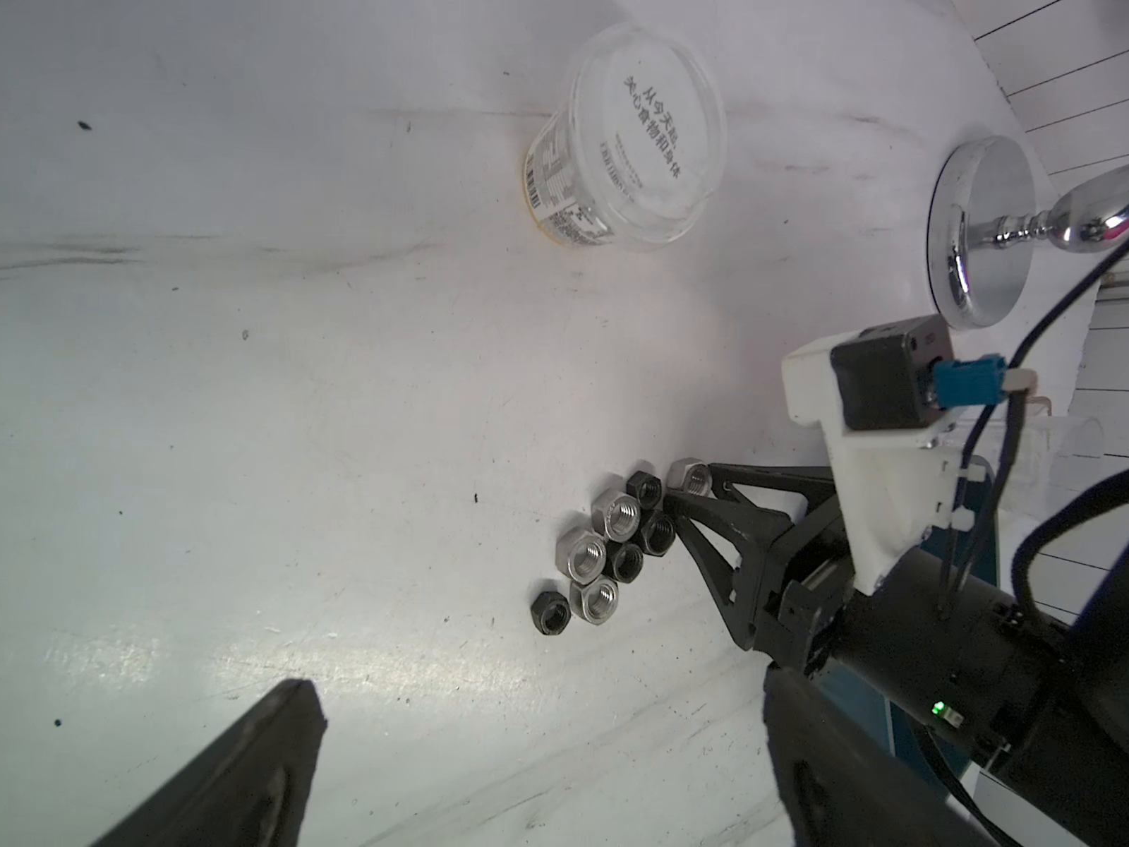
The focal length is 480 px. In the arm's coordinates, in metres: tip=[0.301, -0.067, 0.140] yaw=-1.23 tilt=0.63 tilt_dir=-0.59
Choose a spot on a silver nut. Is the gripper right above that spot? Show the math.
Silver nut: pixel (582, 554)
Where the gripper would land: (380, 523)
Offset right in the image ≈ 0.103 m
Offset up in the image ≈ -0.030 m
Image right, in the arm's axes = (cos(yaw), sin(yaw)) = (cos(-1.23), sin(-1.23)) = (0.334, -0.942)
Image up, in the arm's axes = (-sin(yaw), cos(yaw)) = (0.942, 0.334)
Move = offset right × image right + offset up × image up = 0.103 × (0.334, -0.942) + (-0.030) × (0.942, 0.334) = (0.006, -0.107) m
New position = tip + move = (0.301, -0.067) + (0.006, -0.107) = (0.307, -0.174) m
Length of the move = √(0.006² + (-0.107)²) = 0.107 m
Lined up (within 0.02 m)? 0.107 ≥ 0.02, so no
